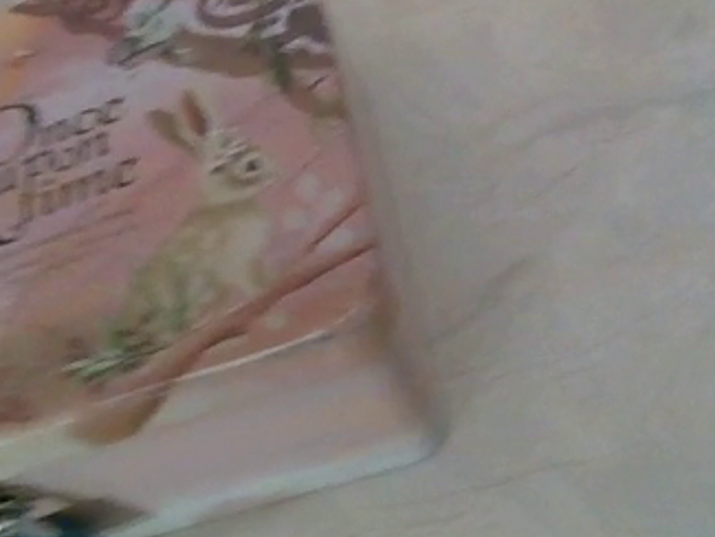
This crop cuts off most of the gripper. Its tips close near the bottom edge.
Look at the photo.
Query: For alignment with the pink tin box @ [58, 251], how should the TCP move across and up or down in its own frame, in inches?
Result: 3.0 inches to the left / 1.8 inches down
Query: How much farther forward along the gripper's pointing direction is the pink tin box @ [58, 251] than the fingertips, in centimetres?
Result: 13.9 centimetres
